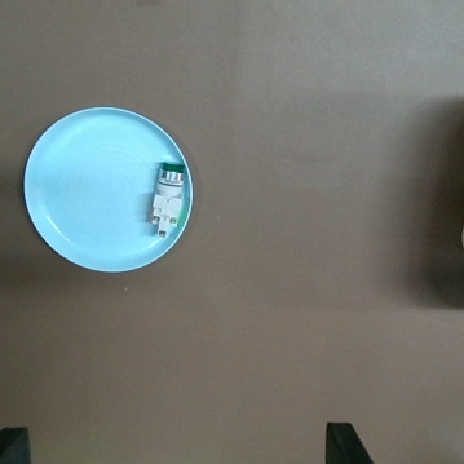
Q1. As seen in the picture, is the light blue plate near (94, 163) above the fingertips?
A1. yes

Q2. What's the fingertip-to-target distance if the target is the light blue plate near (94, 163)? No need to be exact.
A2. approximately 44 cm

